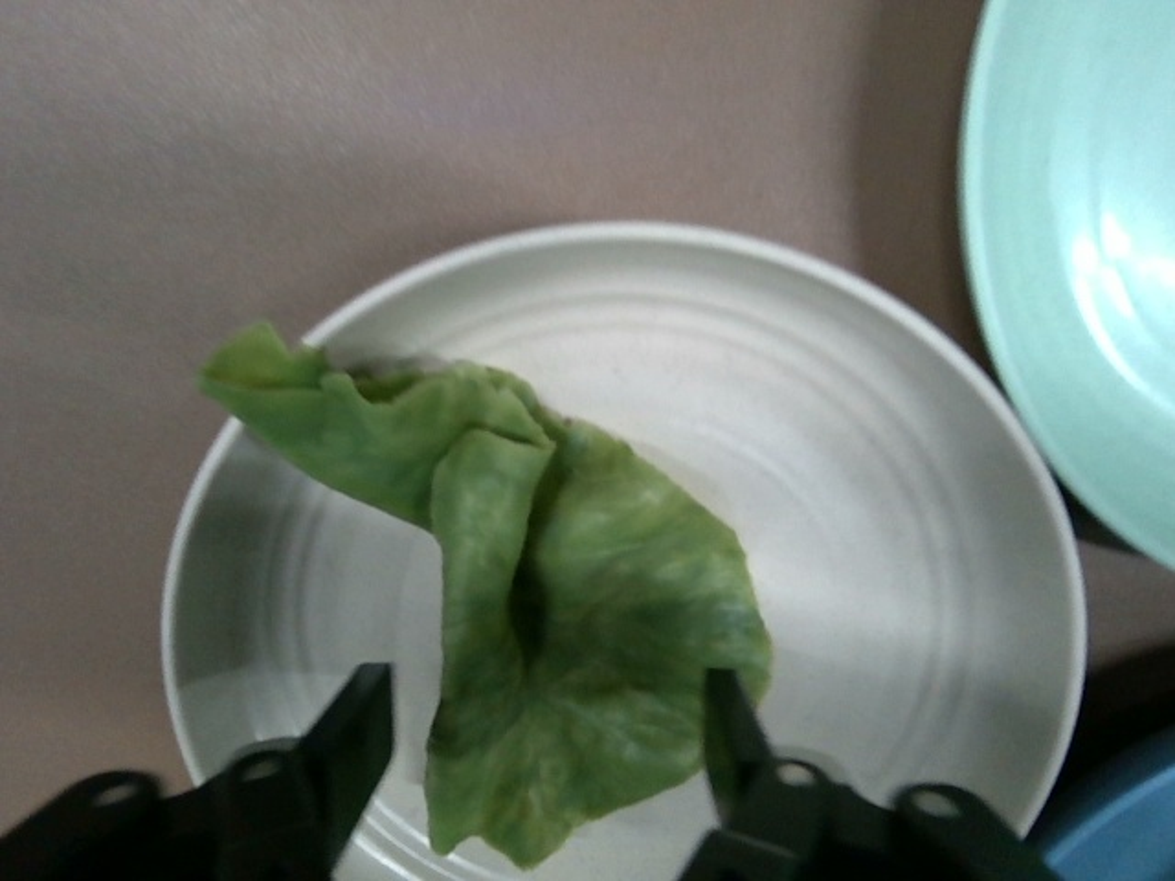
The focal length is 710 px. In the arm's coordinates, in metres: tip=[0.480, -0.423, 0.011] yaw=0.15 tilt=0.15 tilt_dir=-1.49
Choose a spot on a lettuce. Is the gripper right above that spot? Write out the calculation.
Lettuce: pixel (553, 588)
Spot straight below the gripper: (548, 717)
Offset right in the image ~ 0.003 m
Offset up in the image ~ 0.035 m
Image right, in the arm's axes = (cos(yaw), sin(yaw)) = (cos(0.15), sin(0.15)) = (0.989, 0.149)
Image up, in the arm's axes = (-sin(yaw), cos(yaw)) = (-0.149, 0.989)
Move = offset right * image right + offset up * image up = 0.003 * (0.989, 0.149) + 0.035 * (-0.149, 0.989) = (-0.002, 0.035) m
Goal = tip + move = (0.480, -0.423) + (-0.002, 0.035) = (0.478, -0.388) m
Length of the move = sqrt((-0.002)**2 + 0.035**2) = 0.035 m
Lined up (within 0.02 m)? 0.035 >= 0.02, so no
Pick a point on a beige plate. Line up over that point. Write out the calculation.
Beige plate: pixel (882, 478)
Spot straight below the gripper: (548, 717)
Offset right in the image ~ 0.073 m
Offset up in the image ~ 0.056 m
Image right, in the arm's axes = (cos(yaw), sin(yaw)) = (cos(0.15), sin(0.15)) = (0.989, 0.149)
Image up, in the arm's axes = (-sin(yaw), cos(yaw)) = (-0.149, 0.989)
Move = offset right * image right + offset up * image up = 0.073 * (0.989, 0.149) + 0.056 * (-0.149, 0.989) = (0.064, 0.066) m
Goal = tip + move = (0.480, -0.423) + (0.064, 0.066) = (0.544, -0.357) m
Length of the move = sqrt(0.064**2 + 0.066**2) = 0.092 m
Already lined up (within 0.02 m)? 0.092 >= 0.02, so no
